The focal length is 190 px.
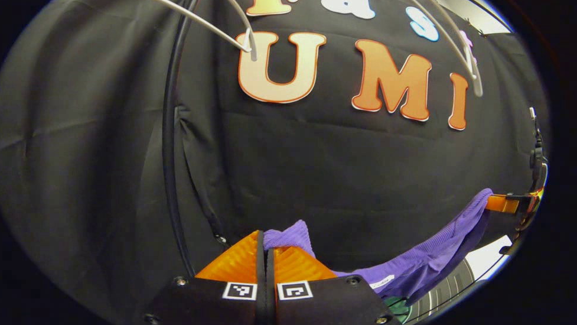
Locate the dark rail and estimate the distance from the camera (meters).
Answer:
[169, 124], 0.187 meters

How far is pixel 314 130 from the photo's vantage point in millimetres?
633

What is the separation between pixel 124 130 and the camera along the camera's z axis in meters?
0.375

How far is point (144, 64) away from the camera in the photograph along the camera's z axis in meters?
0.389

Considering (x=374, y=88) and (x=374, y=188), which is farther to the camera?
(x=374, y=188)

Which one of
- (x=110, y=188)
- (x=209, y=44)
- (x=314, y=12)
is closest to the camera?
(x=110, y=188)

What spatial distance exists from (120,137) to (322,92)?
25.55 inches

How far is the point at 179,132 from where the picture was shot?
0.604m

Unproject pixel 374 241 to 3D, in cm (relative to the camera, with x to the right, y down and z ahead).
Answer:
(43.1, 44.7, 79.3)

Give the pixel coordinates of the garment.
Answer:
(420, 260)

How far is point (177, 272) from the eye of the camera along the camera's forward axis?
0.588 metres

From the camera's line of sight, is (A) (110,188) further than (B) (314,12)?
No

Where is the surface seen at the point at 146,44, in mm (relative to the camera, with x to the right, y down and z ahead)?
(-457, -434, 362)

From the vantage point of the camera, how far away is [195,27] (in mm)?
522

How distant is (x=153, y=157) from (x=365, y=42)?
0.874 m

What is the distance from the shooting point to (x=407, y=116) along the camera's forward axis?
0.582 m

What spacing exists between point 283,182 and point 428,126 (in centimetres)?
63.8

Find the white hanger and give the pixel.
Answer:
(184, 0)

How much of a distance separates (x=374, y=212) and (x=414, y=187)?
0.720 ft

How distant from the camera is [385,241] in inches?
31.50
